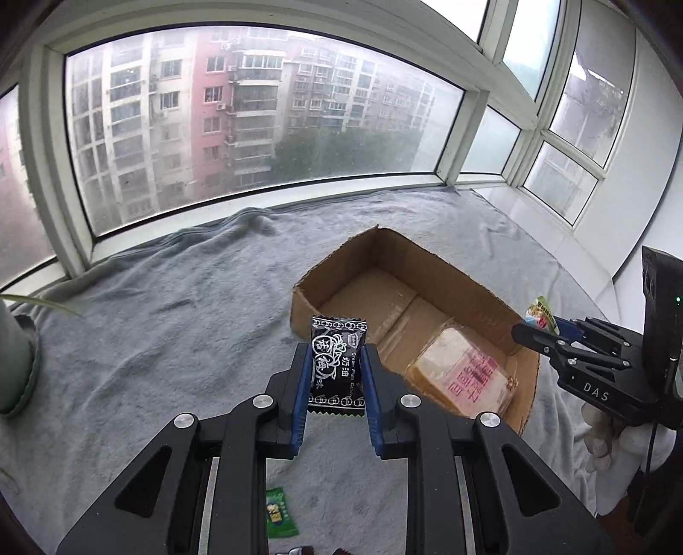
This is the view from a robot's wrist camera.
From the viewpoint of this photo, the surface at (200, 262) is 313 millimeters away.
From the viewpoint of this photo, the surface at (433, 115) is 530 millimeters away.
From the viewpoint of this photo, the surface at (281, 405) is 75 millimeters away.
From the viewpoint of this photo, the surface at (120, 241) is 283 millimeters away.
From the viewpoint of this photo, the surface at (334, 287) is 305 millimeters away.
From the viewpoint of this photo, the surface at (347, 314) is 298 millimeters away.
